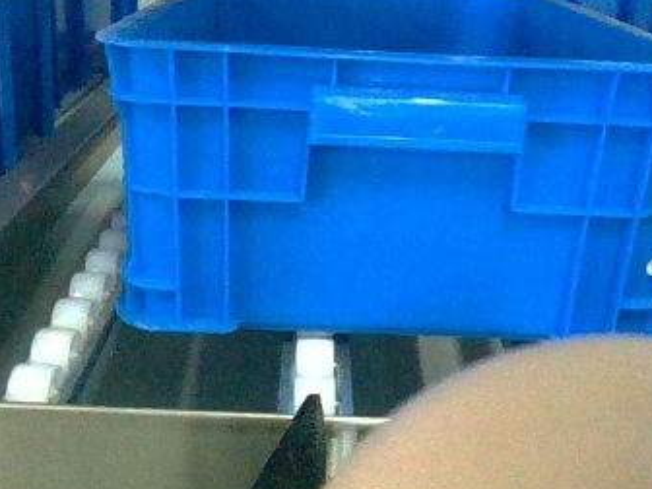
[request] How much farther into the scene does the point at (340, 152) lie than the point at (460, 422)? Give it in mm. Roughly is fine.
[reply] 297 millimeters.
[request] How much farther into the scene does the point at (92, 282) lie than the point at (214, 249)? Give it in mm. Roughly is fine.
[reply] 97 millimeters.
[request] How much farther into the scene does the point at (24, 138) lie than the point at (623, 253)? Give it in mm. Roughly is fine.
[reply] 267 millimeters.
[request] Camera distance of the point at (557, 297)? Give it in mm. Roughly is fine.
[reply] 415 millimeters.
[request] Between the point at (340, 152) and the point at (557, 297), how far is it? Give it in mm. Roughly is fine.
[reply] 142 millimeters.
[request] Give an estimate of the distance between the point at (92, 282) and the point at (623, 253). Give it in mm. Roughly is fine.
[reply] 321 millimeters.
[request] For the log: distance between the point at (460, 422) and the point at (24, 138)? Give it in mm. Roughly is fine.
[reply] 657 millimeters.
